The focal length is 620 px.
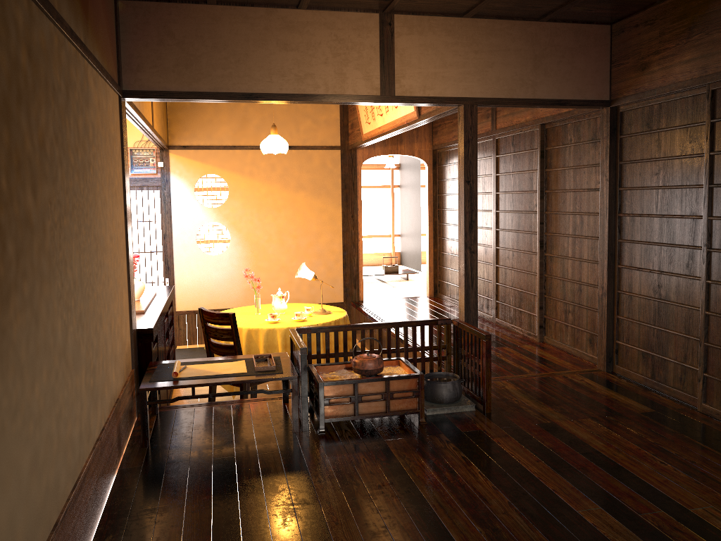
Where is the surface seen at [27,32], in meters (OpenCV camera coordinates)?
(-1.03, -0.68, 1.94)

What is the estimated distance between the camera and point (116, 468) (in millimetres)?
3158

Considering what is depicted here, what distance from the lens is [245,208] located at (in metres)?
7.90

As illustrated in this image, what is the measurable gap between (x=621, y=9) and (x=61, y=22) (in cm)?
355

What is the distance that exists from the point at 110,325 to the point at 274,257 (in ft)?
15.8

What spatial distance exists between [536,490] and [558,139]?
136 inches

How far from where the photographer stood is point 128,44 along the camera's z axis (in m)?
3.85

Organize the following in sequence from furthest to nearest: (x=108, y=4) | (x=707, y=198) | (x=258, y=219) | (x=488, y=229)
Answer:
(x=258, y=219) → (x=488, y=229) → (x=707, y=198) → (x=108, y=4)

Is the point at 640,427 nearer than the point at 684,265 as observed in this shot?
Yes

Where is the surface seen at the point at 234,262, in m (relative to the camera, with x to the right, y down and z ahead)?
(-1.60, 0.13, 7.93)

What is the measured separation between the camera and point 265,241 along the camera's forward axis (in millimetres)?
7992

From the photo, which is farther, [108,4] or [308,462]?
[108,4]

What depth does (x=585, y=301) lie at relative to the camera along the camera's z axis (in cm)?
515

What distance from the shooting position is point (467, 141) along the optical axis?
4.39 meters

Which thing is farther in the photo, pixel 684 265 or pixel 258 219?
pixel 258 219

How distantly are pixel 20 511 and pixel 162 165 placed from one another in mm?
6339

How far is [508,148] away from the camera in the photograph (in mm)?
6291

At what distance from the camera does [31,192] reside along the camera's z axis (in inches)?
75.2

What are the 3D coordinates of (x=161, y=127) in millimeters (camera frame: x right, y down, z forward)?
(-2162, -1353, 6782)

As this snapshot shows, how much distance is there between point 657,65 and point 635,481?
106 inches

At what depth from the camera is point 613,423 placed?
370cm

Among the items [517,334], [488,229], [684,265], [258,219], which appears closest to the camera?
[684,265]

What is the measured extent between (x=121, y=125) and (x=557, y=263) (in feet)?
12.3
